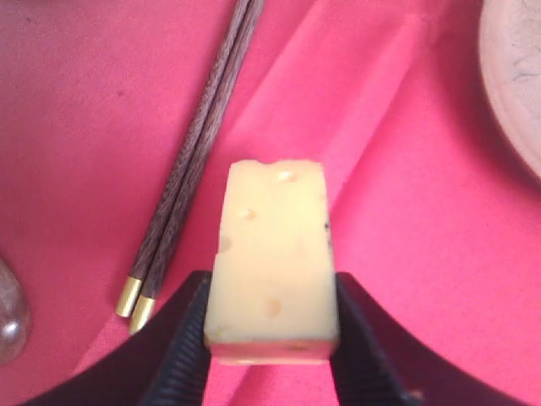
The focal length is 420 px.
Compute the real length of the cheese at 273,312. Judging from the image, the cheese at 273,312 is about 0.06 m long.
Can you tell how far the cheese at 273,312 is from the camera? Relative to the camera, the cheese at 273,312 sits at a depth of 0.10 m.
How much jaw opening does the cheese at 273,312 require? A gripper closing on the cheese at 273,312 needs an opening of about 0.03 m.
